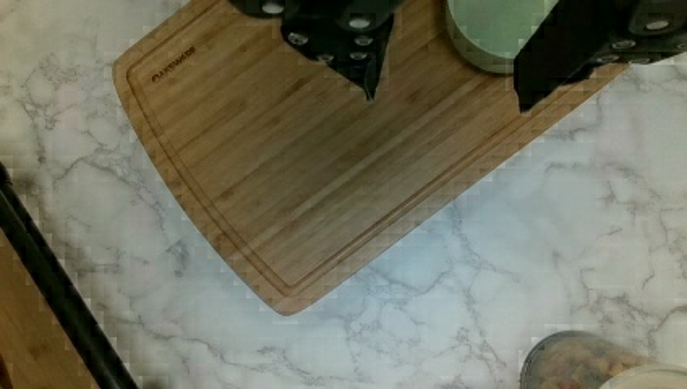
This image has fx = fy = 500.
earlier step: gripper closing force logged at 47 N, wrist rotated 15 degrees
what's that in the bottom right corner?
It's a clear container with brownish contents, partly cut off by the frame.
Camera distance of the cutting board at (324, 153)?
17.7 in.
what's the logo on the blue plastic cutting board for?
The cutting board isn't blue plastic, it's brown wood, and I can't tell what its logo is for.
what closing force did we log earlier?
The logged closing force was 47 N.
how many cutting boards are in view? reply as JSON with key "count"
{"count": 1}
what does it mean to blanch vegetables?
Boil briefly, then cool in ice water
